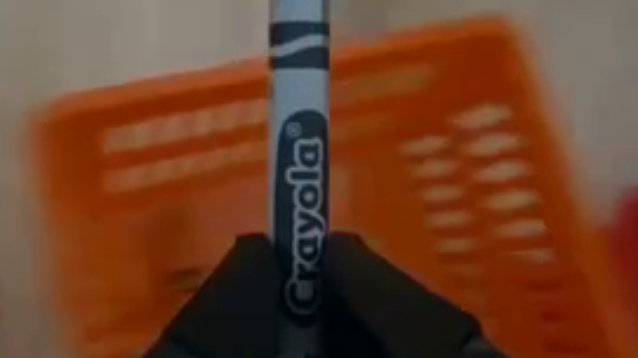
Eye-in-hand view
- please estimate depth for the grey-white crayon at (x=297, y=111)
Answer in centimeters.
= 10.4
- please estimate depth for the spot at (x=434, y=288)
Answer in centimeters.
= 21.5
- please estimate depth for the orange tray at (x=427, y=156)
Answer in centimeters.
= 20.9
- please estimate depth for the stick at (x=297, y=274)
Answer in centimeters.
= 10.0
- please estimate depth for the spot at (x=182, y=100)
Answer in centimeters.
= 15.5
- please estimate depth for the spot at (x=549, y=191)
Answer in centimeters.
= 17.7
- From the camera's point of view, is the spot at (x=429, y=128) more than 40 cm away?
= No
